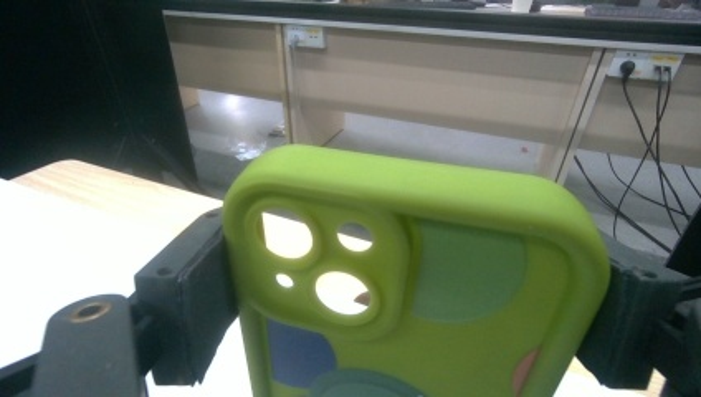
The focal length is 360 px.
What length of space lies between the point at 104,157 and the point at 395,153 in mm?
1368

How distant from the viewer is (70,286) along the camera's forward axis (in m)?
0.307

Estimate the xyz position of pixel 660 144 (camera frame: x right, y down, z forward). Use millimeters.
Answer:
(1032, -180, 1187)

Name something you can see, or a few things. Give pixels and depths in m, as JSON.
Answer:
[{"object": "case", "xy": [430, 280], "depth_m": 0.074}]

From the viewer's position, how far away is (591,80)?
3.860ft

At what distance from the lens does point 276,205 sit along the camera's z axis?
74mm

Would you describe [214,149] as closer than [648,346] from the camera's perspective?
No

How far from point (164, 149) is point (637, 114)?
170.6 cm

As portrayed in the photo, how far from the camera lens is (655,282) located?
6.4 cm

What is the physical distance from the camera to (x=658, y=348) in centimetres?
6.6

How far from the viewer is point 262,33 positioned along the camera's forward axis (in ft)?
5.155

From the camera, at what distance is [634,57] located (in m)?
1.088

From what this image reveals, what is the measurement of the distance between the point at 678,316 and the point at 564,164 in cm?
150.9

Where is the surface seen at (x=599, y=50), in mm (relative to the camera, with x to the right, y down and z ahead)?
(786, -468, 1126)

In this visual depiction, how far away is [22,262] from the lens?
1.090 ft

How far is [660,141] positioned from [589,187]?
0.516 meters

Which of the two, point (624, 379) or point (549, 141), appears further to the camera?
point (549, 141)

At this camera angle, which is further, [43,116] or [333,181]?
[43,116]
